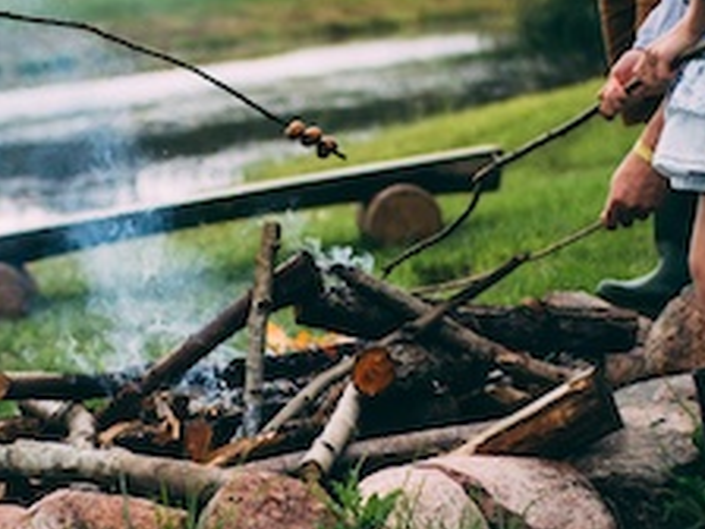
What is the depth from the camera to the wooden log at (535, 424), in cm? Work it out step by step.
Edges: (462, 455), (604, 371)
Actual size across the view ≈ 38.6 cm
Size in pixels = √((604 - 462)² + (455 - 371)²) = 165 px
Focal length ≈ 1680 px
Depth = focal length × actual size / size in pixels = 1680 × 38.6 / 165 = 393.0 cm
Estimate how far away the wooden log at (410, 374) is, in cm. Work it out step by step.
Edges: (349, 375), (487, 367)
Actual size across the view ≈ 34.9 cm
Size in pixels = √((487 - 349)² + (375 - 367)²) = 138 px
Depth = focal length × actual size / size in pixels = 1680 × 34.9 / 138 = 424.9 cm
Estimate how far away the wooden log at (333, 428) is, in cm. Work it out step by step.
Edges: (360, 393), (307, 480)
Actual size across the view ≈ 24.2 cm
Size in pixels = √((360 - 307)² + (480 - 393)²) = 102 px
Depth = focal length × actual size / size in pixels = 1680 × 24.2 / 102 = 398.6 cm
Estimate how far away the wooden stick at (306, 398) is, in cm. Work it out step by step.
Edges: (260, 433), (355, 357)
Actual size across the view ≈ 31.7 cm
Size in pixels = √((355 - 260)² + (433 - 357)²) = 122 px
Depth = focal length × actual size / size in pixels = 1680 × 31.7 / 122 = 436.5 cm
